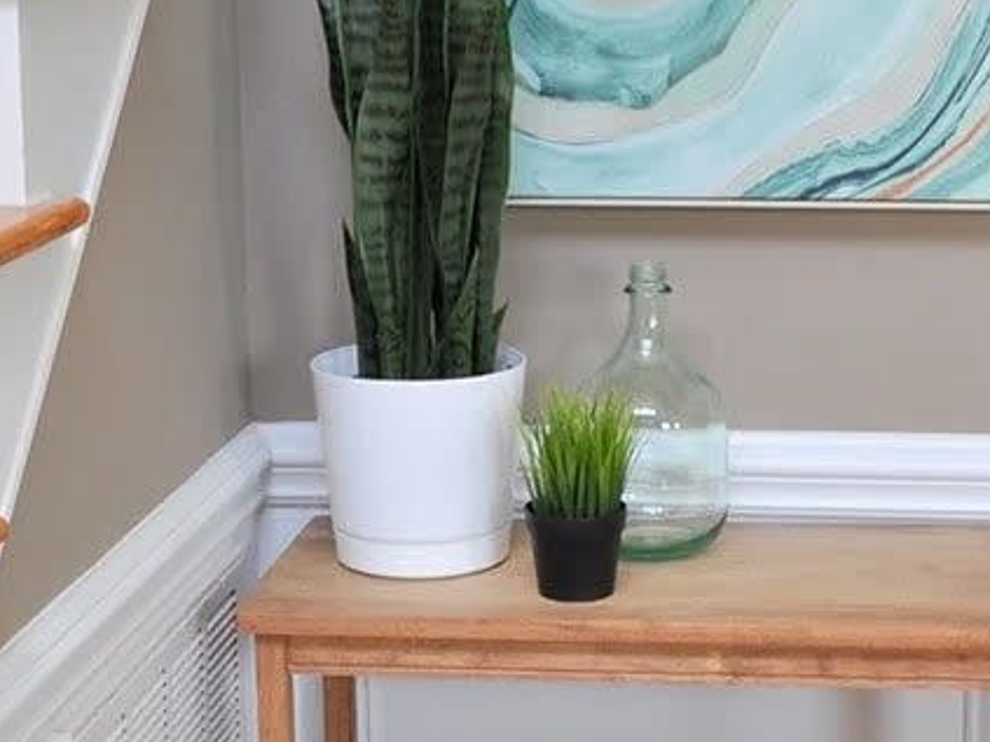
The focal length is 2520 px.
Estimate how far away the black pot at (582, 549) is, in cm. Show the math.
Edges: (575, 516), (575, 605)
True size ≈ 7.2 cm
Apparent size = 605 - 516 = 89 px
Distance from the camera = focal length × true size / apparent size = 2520 × 7.2 / 89 = 203.9 cm
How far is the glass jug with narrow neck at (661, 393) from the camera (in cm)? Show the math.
Edges: (637, 262), (685, 557)
True size ≈ 25.9 cm
Apparent size = √((685 - 637)² + (557 - 262)²) = 299 px
Distance from the camera = focal length × true size / apparent size = 2520 × 25.9 / 299 = 218.3 cm
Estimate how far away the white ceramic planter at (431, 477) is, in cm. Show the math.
Edges: (350, 346), (350, 570)
True size ≈ 18.7 cm
Apparent size = 570 - 346 = 224 px
Distance from the camera = focal length × true size / apparent size = 2520 × 18.7 / 224 = 210.4 cm
